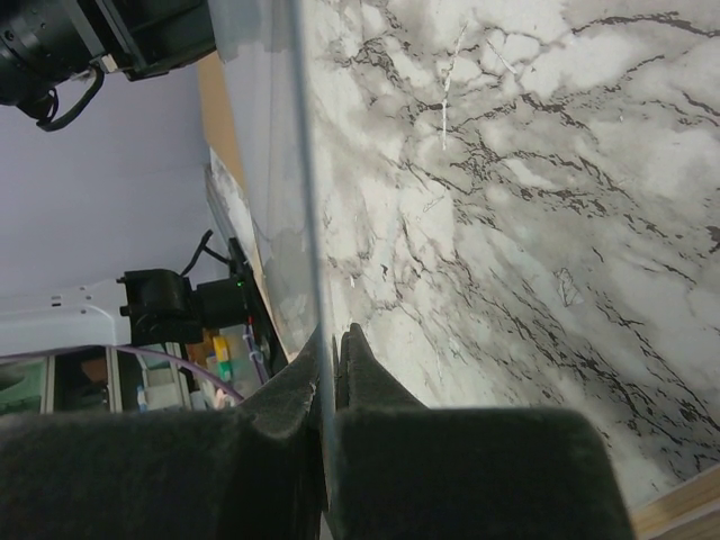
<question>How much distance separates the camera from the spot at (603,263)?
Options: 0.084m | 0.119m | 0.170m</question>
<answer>0.119m</answer>
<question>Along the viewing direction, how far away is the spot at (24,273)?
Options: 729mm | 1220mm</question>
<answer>729mm</answer>
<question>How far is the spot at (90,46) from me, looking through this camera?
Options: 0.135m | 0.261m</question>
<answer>0.261m</answer>
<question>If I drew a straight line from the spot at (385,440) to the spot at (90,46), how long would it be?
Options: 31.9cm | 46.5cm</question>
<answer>31.9cm</answer>
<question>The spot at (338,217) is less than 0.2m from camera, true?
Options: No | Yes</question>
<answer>No</answer>
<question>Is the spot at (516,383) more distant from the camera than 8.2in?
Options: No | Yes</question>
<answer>No</answer>
